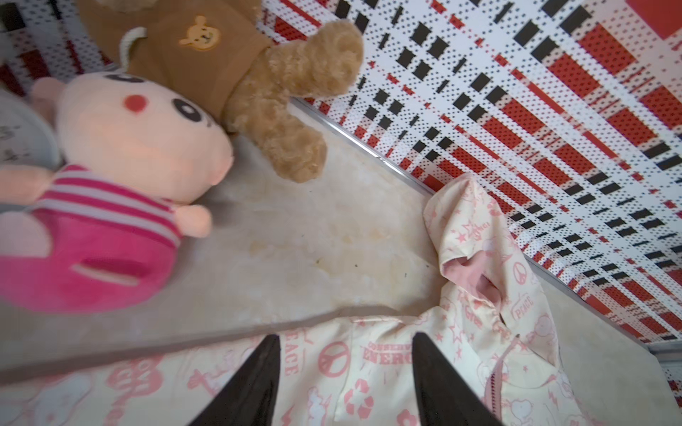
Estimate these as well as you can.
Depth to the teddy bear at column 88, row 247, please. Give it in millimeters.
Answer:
143 millimetres
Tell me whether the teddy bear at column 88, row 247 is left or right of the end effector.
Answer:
left
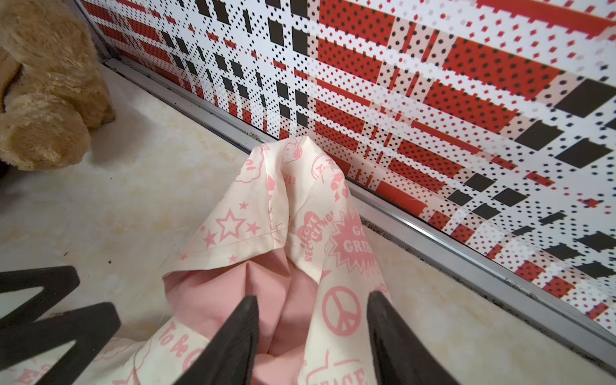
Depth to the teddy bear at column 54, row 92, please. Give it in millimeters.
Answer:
263 millimetres
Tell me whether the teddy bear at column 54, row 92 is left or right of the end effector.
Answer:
left
